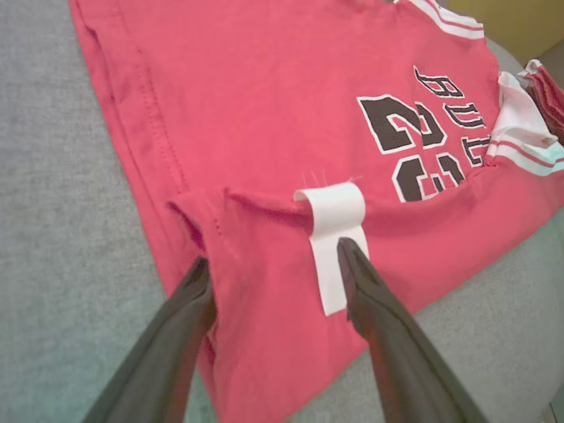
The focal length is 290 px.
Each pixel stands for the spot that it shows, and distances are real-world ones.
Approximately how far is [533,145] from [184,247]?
12.16 inches

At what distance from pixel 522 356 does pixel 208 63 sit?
0.963 ft

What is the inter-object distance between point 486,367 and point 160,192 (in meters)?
0.22

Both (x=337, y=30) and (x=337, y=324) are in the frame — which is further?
(x=337, y=30)

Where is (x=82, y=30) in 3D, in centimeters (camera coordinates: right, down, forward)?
(-9.0, -8.2, 12.7)

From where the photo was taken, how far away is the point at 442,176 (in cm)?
20.4

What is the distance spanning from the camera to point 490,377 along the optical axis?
0.18m

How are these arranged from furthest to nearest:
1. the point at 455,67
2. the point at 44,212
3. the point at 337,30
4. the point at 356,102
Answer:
the point at 455,67, the point at 337,30, the point at 356,102, the point at 44,212

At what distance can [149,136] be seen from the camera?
122mm

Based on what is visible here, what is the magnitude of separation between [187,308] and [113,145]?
3.13 inches

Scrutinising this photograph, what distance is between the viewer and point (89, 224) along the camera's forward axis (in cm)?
10.1

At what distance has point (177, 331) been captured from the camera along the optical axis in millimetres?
67

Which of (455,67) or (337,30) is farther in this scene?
(455,67)

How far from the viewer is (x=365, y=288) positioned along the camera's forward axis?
8.0 centimetres

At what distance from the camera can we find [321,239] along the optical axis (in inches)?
4.87

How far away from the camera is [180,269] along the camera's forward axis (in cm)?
10.6

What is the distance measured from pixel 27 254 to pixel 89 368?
43 millimetres

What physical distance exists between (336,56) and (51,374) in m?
0.23

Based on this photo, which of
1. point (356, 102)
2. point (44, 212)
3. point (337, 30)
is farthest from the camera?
point (337, 30)

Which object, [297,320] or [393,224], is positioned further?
[393,224]

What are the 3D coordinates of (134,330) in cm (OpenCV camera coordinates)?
(-5.2, 4.2, 9.7)

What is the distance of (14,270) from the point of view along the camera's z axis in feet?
0.29

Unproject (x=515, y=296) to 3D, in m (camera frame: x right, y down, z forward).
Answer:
(0.182, 0.066, 0.214)
